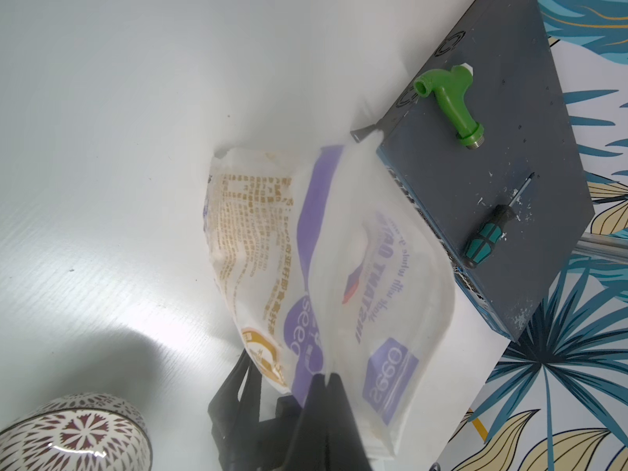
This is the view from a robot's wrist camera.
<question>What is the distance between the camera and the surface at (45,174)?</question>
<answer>Around 210 mm.</answer>
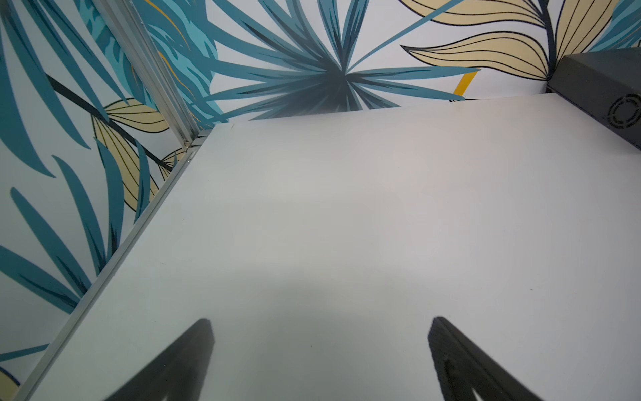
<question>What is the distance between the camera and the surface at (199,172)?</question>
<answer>Around 334 mm.</answer>
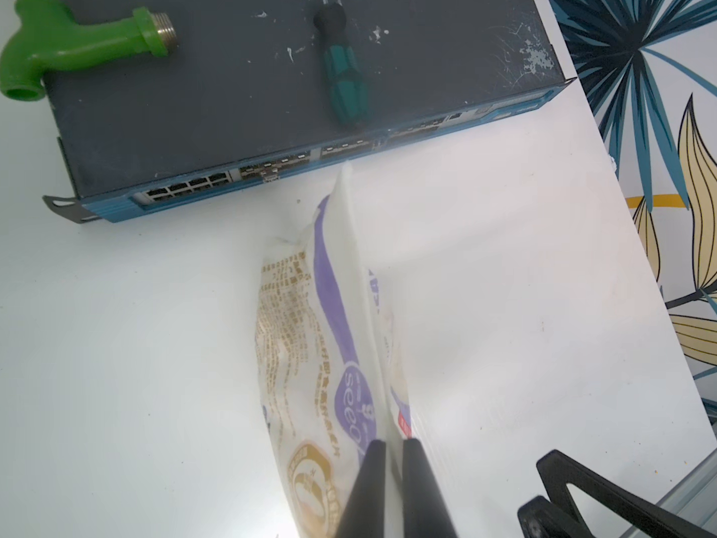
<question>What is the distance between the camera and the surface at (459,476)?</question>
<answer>Around 308 mm.</answer>
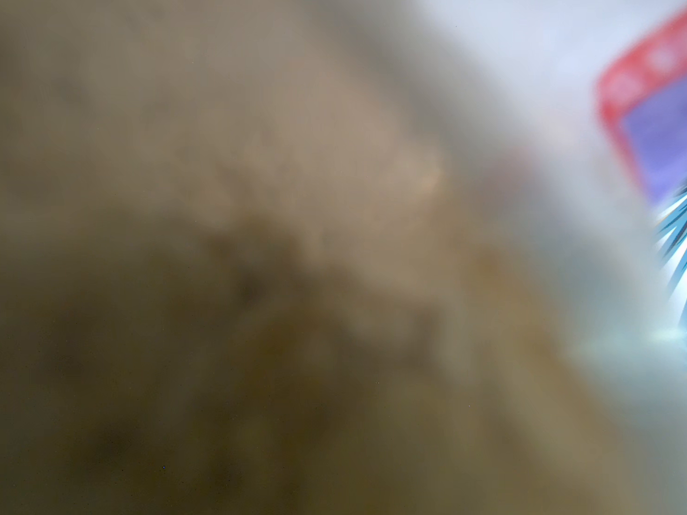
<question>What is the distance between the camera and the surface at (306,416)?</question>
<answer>Around 55 mm.</answer>
